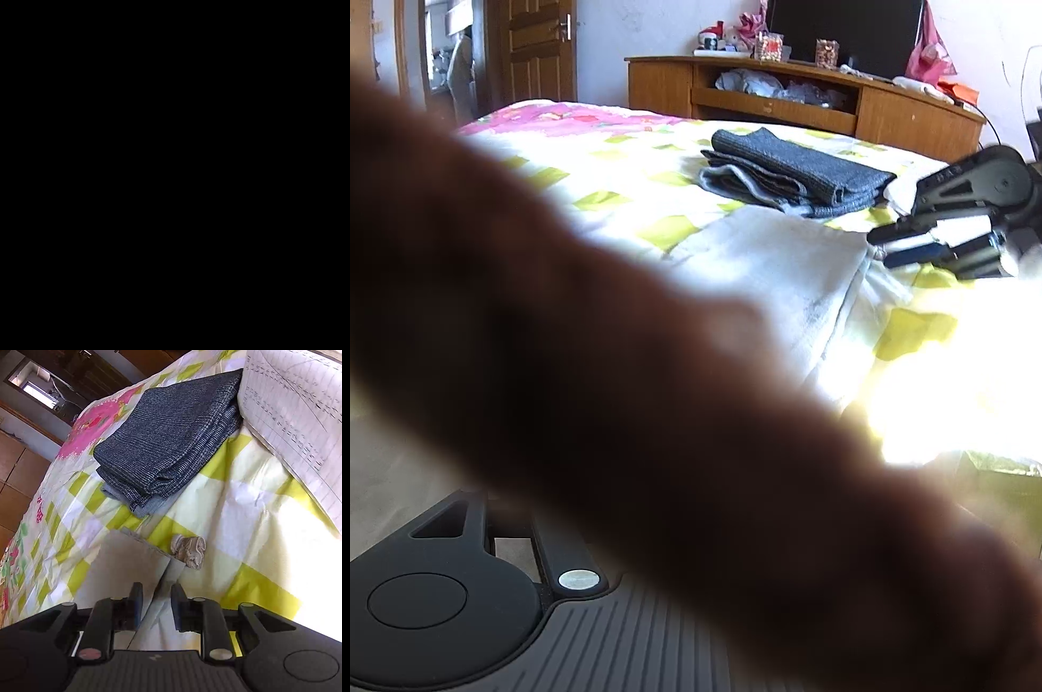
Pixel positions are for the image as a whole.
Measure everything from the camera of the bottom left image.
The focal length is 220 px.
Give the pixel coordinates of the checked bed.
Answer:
(243, 514)

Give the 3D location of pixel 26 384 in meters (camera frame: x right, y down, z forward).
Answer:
(-2.683, -2.702, 3.011)

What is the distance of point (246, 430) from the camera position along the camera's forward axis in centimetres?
21.0

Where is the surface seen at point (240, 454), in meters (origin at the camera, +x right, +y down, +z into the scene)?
(0.066, -0.063, 0.197)

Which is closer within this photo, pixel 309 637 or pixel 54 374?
pixel 309 637

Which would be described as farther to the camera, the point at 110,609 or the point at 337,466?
the point at 337,466

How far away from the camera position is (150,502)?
259 mm

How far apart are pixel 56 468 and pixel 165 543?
817 millimetres

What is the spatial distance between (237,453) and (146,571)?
0.14 m

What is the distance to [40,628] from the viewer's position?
0.06m

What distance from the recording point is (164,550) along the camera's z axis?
21.2cm

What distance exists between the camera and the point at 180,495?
0.25 metres

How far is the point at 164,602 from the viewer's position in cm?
18.2

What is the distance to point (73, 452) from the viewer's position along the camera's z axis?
0.75m

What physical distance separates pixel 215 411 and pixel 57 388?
14.490 ft

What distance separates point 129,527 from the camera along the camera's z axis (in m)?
0.29

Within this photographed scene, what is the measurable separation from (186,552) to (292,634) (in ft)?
0.45

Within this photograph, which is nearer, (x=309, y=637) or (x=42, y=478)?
(x=309, y=637)
